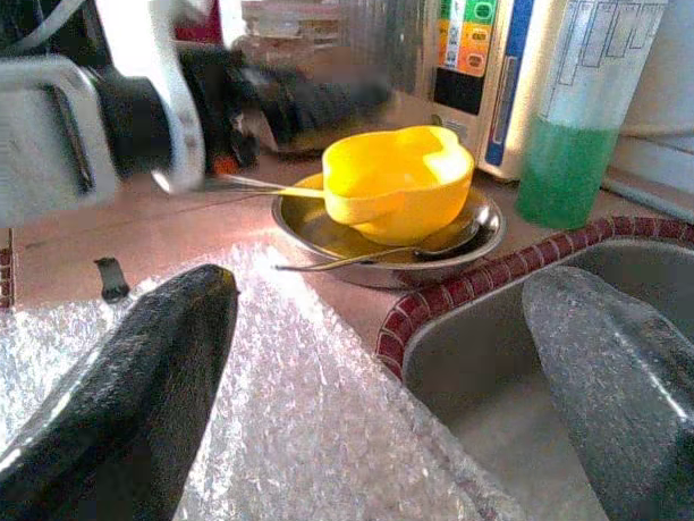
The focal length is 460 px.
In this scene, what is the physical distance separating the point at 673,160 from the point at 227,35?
0.48 metres

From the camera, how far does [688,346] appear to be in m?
0.07

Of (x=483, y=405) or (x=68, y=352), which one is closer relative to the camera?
(x=68, y=352)

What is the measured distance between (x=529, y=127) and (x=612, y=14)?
9.4 cm

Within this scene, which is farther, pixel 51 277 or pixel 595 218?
pixel 595 218

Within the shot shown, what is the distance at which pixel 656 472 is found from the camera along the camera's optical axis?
0.204 ft

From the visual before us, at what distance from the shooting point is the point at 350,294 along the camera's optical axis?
0.28m

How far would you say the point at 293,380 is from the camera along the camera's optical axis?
7.95 inches

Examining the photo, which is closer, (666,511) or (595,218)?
(666,511)

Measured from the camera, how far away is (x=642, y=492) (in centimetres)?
6.5

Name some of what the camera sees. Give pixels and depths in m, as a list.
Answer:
- cup [399,179]: 0.372 m

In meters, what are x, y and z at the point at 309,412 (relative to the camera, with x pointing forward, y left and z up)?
(0.188, 0.016, -0.062)

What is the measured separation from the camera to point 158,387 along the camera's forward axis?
0.204 ft

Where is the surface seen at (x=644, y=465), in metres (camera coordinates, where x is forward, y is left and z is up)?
(0.064, -0.042, -0.029)

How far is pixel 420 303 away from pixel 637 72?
8.53 inches

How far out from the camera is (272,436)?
0.18m

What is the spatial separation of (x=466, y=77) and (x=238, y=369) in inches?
12.72

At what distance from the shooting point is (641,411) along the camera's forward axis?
0.210ft
